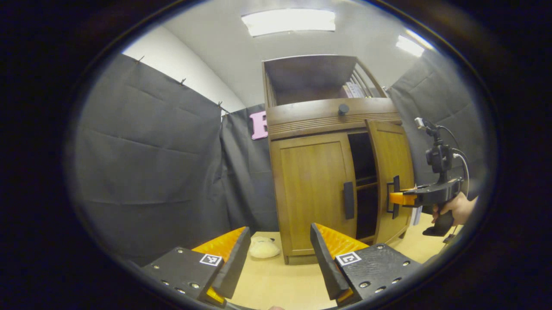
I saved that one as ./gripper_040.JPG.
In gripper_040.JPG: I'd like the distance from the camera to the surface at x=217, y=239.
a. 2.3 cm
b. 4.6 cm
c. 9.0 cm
c. 9.0 cm
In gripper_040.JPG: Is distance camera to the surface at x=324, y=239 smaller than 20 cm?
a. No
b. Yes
b. Yes
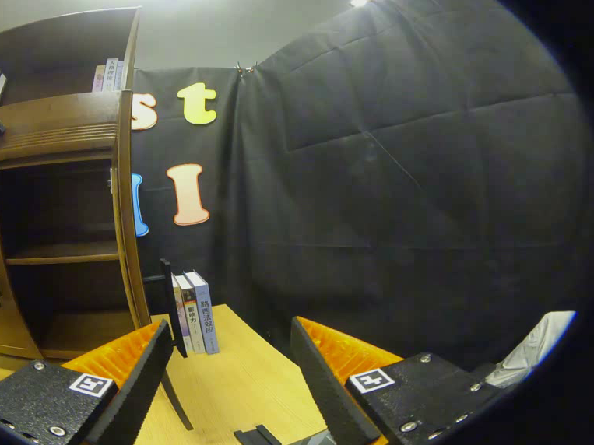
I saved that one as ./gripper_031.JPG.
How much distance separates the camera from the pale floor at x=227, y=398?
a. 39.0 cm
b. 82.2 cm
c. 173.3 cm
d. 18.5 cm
a. 39.0 cm
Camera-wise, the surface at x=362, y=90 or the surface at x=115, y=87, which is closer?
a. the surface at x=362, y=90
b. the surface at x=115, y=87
b. the surface at x=115, y=87
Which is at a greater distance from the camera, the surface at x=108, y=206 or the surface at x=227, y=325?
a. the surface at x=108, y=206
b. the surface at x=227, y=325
b. the surface at x=227, y=325
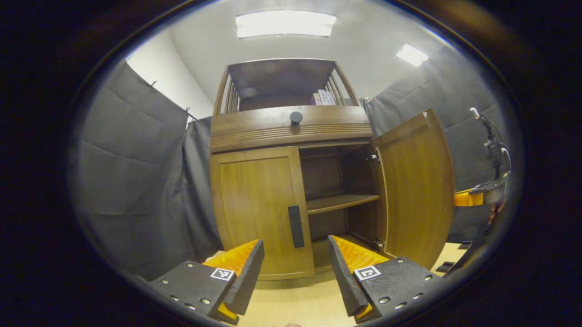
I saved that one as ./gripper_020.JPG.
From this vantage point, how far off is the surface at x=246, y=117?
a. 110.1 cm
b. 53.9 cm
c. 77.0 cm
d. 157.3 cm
b. 53.9 cm
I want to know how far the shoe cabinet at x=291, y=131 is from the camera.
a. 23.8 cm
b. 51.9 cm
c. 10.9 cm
b. 51.9 cm
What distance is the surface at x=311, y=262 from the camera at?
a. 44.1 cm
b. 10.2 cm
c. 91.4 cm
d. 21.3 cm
a. 44.1 cm
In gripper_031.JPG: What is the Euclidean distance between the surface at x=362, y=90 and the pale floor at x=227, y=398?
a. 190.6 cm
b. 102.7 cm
b. 102.7 cm
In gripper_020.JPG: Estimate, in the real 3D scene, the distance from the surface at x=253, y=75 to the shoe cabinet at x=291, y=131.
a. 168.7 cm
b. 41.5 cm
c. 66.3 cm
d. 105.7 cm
c. 66.3 cm
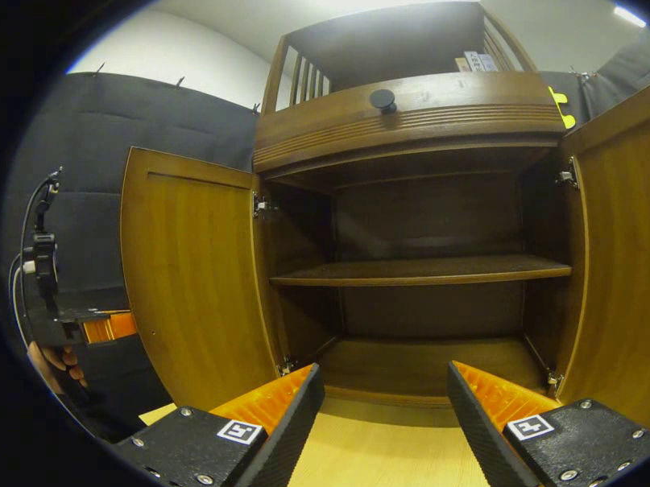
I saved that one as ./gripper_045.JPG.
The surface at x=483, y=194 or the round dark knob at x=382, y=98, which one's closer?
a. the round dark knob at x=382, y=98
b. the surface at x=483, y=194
a. the round dark knob at x=382, y=98
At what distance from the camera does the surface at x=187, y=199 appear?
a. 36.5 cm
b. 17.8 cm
a. 36.5 cm
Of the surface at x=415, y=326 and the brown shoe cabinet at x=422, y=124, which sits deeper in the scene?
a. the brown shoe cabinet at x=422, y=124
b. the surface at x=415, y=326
b. the surface at x=415, y=326
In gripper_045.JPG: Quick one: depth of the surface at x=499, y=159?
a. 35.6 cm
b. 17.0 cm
a. 35.6 cm
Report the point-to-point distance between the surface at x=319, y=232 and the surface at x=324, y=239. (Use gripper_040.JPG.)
1.4 cm
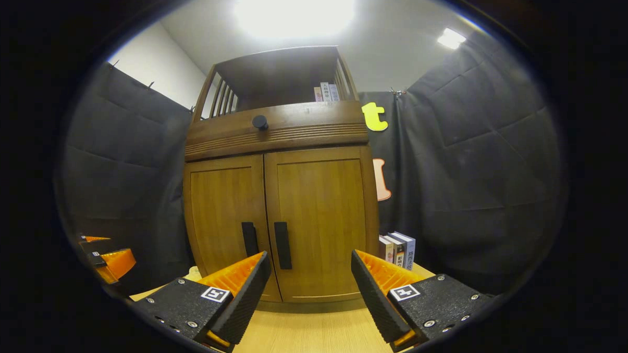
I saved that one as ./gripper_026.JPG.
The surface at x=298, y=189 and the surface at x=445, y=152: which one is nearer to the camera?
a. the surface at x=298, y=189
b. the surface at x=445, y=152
a. the surface at x=298, y=189
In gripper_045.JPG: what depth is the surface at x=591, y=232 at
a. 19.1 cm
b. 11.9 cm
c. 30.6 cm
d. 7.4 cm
a. 19.1 cm
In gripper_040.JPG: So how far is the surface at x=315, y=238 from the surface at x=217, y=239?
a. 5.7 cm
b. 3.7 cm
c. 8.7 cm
c. 8.7 cm
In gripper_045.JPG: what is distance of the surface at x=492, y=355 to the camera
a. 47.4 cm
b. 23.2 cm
a. 47.4 cm
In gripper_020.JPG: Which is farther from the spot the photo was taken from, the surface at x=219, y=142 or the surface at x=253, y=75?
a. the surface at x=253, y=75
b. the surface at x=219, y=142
a. the surface at x=253, y=75
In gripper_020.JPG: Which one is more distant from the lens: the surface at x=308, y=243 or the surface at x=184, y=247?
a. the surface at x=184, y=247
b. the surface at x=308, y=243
a. the surface at x=184, y=247
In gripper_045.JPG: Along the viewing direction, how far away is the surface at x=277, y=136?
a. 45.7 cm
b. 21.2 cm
a. 45.7 cm
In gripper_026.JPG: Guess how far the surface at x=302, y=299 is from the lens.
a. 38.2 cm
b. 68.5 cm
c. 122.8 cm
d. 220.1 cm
a. 38.2 cm
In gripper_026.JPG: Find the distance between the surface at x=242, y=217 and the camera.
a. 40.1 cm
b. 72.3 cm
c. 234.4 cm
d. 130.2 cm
a. 40.1 cm
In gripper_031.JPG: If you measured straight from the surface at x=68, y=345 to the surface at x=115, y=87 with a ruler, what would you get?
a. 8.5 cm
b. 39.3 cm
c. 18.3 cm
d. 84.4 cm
d. 84.4 cm
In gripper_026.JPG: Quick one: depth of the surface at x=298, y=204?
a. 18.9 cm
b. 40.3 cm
b. 40.3 cm
